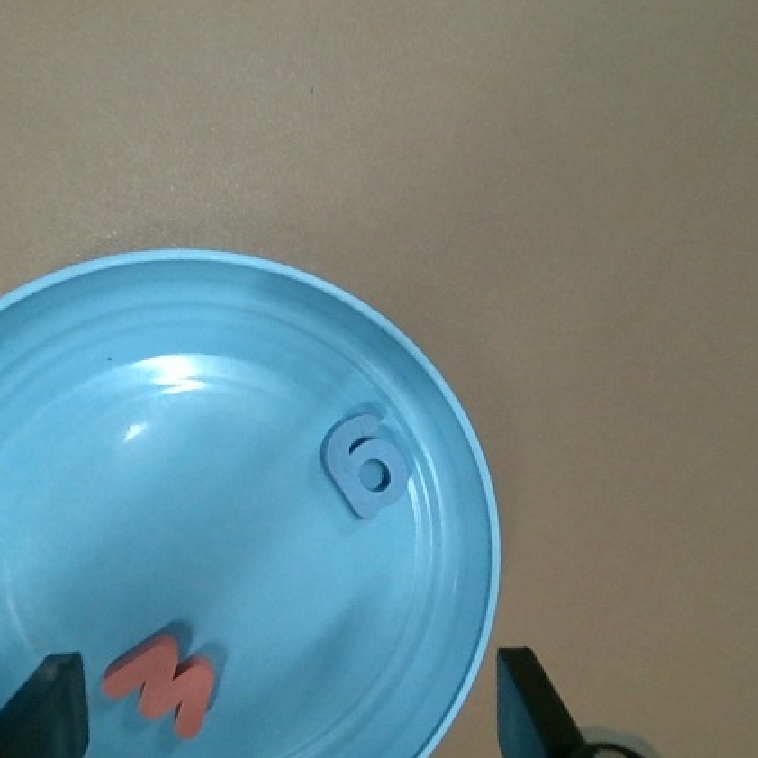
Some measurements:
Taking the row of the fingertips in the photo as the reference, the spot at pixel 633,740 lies below it.
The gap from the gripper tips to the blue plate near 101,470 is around 4 in.
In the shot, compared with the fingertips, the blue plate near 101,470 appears higher.
